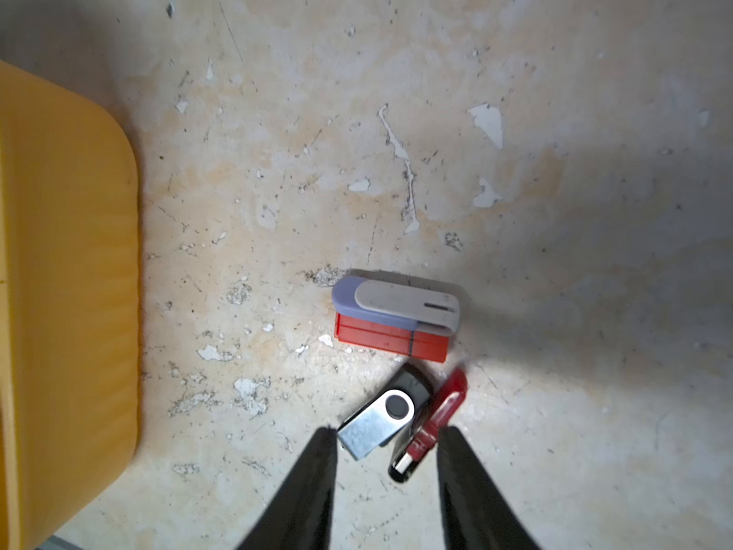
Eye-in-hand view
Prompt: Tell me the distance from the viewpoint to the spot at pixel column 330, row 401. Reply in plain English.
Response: It's roughly 16.7 centimetres from the lens.

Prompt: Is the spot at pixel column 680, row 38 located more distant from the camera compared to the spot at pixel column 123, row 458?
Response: Nope.

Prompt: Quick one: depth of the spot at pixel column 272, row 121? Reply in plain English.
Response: Roughly 15.8 centimetres from the viewpoint.

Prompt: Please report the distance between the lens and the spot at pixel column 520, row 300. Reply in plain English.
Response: 13.8 centimetres.

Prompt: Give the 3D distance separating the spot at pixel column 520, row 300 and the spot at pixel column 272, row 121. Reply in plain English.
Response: Approximately 14.6 centimetres.

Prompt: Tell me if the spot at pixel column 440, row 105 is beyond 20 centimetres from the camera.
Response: Nope.

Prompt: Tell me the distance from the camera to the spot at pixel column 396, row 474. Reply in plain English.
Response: The depth is 14.4 centimetres.

